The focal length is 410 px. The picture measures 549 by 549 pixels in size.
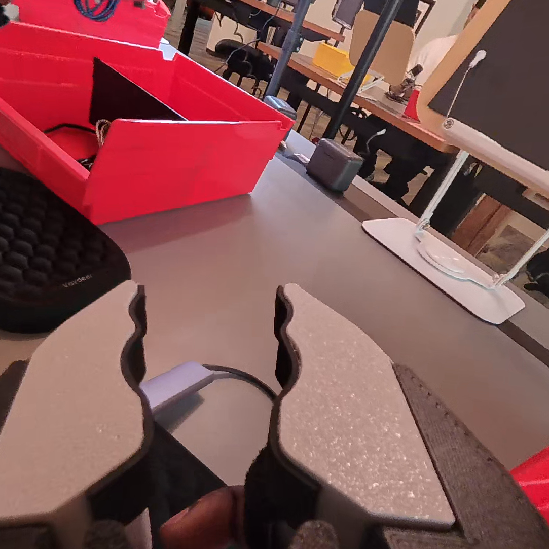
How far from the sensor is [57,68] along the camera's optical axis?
0.441 meters

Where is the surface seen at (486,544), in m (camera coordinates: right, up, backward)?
(0.030, -0.040, -0.061)

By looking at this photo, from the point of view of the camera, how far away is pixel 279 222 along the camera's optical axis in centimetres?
53.9

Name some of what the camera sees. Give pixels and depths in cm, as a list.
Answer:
- grey table [330,247]: 54.0 cm
- slim grey metal hub [177,384]: 23.0 cm

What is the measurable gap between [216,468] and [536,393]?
0.379 m

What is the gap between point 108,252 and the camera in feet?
0.996

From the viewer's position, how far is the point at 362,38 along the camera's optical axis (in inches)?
82.67

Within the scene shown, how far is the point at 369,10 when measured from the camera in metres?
2.048

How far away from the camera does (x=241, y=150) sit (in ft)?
1.546

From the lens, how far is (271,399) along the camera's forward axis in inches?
11.26

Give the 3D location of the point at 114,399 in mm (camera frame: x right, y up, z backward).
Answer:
(-33, -26, -76)

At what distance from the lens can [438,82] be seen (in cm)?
62.1
